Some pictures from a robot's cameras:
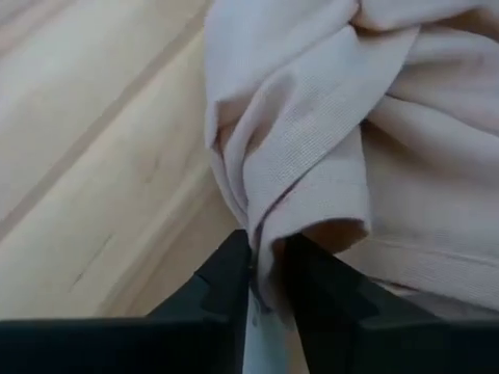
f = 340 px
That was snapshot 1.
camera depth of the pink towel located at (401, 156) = 13.6 cm.
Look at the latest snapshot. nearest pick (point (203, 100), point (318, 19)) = Point (318, 19).
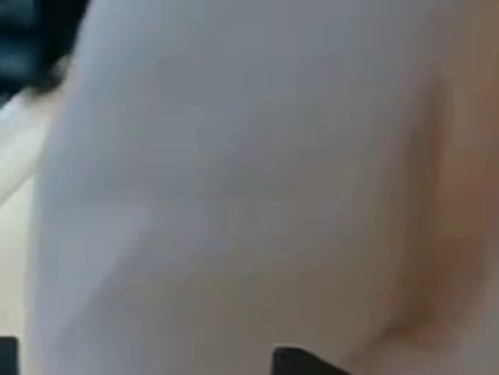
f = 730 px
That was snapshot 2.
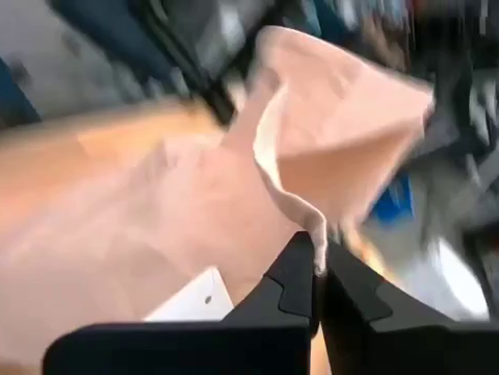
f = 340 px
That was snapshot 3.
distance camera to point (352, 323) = 6.2 cm.
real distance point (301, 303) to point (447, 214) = 392.7 cm.
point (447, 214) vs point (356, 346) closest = Point (356, 346).
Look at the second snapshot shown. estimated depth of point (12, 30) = 49.8 cm.
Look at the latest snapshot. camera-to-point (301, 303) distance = 6.1 cm.
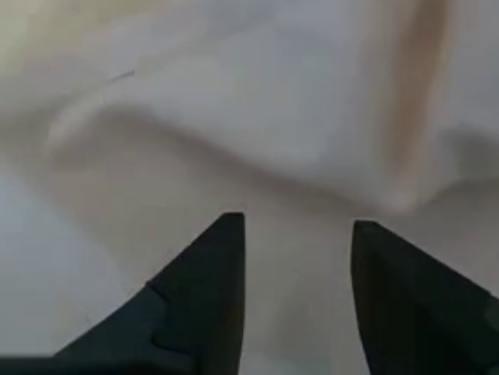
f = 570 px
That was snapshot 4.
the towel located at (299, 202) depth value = 13.4 cm.
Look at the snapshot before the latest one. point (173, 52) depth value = 76.3 cm.
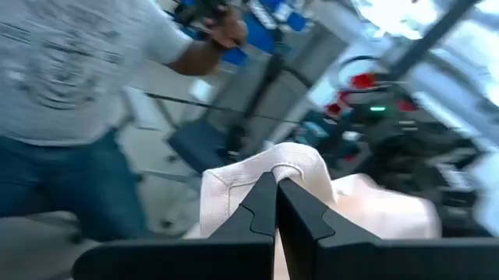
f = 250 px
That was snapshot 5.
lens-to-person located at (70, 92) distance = 64.5 cm.
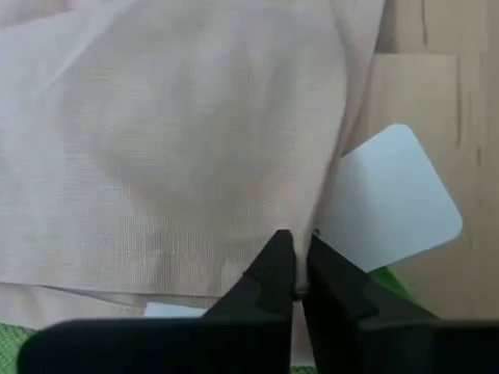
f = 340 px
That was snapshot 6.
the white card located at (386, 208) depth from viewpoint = 12.4 cm.
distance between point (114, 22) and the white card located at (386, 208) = 13.9 cm.
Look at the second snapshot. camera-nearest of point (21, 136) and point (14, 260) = Point (14, 260).
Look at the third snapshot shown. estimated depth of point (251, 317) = 5.7 cm.
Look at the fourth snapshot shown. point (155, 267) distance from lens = 13.3 cm.
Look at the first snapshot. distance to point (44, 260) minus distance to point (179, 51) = -3.3 cm.
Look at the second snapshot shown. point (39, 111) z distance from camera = 42.0 cm.
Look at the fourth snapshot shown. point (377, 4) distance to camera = 13.7 cm.
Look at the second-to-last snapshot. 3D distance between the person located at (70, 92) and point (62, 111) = 6.0 cm.
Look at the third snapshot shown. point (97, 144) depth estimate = 52.0 cm.
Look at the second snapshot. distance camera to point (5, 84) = 44.3 cm.
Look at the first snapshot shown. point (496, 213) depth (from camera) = 13.1 cm.
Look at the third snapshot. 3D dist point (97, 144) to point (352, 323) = 52.8 cm.
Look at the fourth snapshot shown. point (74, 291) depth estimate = 13.3 cm.
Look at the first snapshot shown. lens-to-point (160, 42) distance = 16.3 cm.
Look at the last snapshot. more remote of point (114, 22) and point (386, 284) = Point (114, 22).
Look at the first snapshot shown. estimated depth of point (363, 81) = 10.7 cm.
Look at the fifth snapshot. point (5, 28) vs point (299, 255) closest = Point (299, 255).
